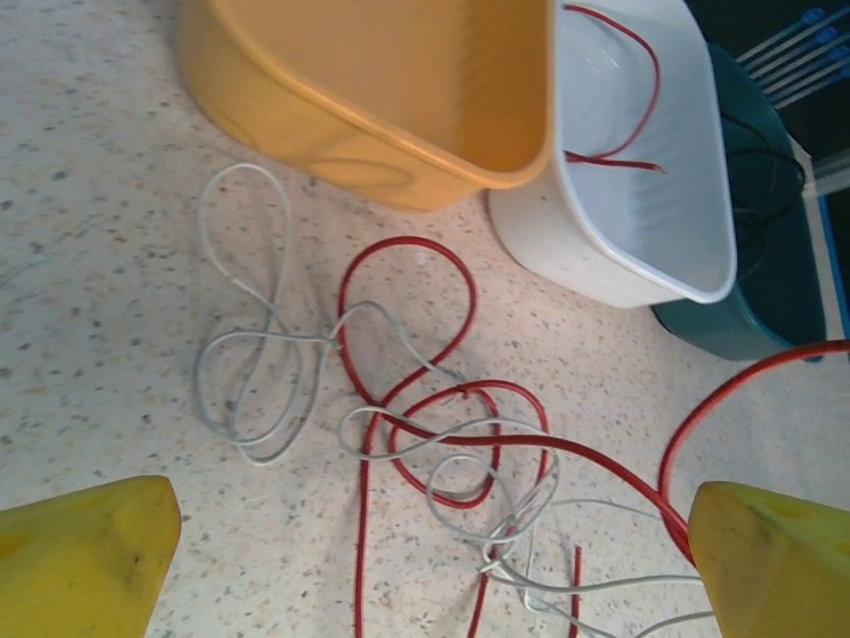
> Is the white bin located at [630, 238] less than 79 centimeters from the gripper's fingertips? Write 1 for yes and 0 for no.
1
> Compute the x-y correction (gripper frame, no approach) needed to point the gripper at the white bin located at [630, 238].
right: 14.0 centimeters, then down: 4.4 centimeters
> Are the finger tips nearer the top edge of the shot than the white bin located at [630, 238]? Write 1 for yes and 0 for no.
0
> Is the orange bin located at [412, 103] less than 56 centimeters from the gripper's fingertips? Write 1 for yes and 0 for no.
1
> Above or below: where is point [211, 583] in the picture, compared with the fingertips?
below
